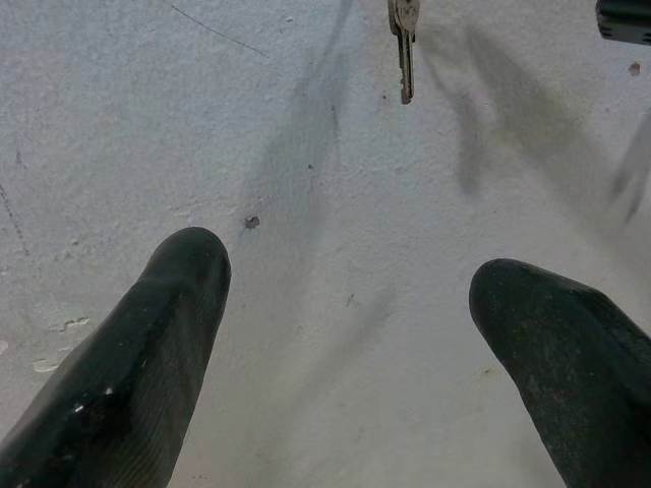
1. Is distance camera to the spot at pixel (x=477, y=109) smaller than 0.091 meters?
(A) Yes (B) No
(B)
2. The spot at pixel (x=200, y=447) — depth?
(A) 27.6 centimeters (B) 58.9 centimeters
(A)
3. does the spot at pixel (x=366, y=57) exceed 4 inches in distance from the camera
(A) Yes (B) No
(A)
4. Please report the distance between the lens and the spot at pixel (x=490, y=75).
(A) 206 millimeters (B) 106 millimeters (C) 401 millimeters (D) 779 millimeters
(A)
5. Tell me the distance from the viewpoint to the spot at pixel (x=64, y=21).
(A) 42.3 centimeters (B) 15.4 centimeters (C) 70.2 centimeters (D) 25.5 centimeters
(B)
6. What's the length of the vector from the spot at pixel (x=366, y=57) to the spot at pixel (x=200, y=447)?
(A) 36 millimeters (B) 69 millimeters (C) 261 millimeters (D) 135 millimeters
(C)
